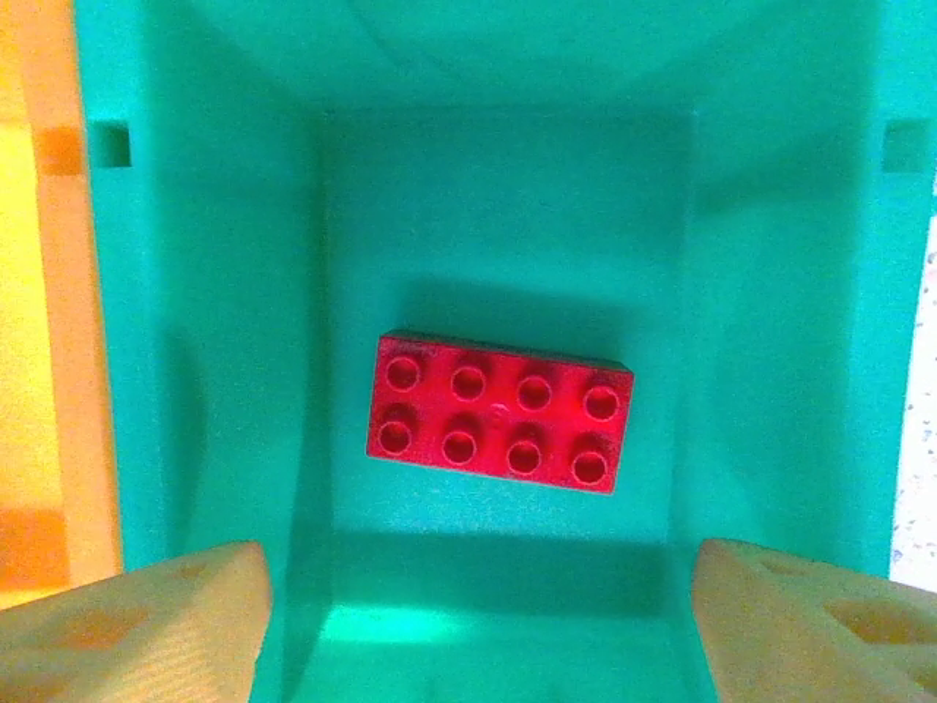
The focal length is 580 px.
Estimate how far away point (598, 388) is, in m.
0.137
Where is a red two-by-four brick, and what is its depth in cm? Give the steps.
Position in the image: (501, 412)
Opposite edges: (373, 394), (625, 433)
Apparent size = √((625 − 373)² + (433 − 394)²) = 255 px
Physical size ≈ 6.3 cm
Depth = focal length × physical size ÷ apparent size = 580 × 6.3 ÷ 255 = 14.3 cm
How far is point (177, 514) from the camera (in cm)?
9.4
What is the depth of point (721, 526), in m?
0.128
